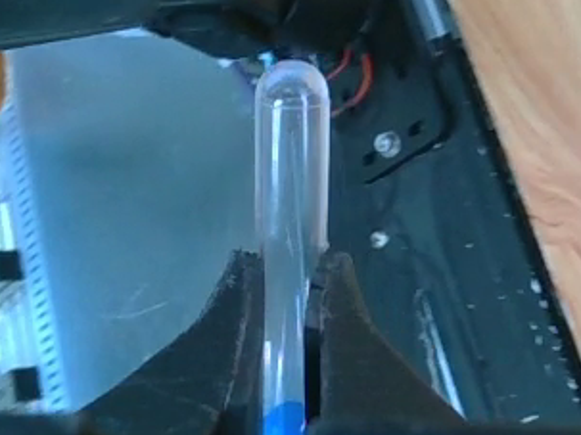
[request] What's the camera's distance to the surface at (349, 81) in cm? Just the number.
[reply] 44.4
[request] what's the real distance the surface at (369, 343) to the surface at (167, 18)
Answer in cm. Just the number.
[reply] 27.8
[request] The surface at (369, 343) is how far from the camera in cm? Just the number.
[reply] 9.8
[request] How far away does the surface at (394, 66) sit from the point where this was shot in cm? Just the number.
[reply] 42.4
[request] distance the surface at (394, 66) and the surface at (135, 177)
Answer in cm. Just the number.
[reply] 28.6
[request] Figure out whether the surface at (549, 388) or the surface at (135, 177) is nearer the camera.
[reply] surface at (549, 388)
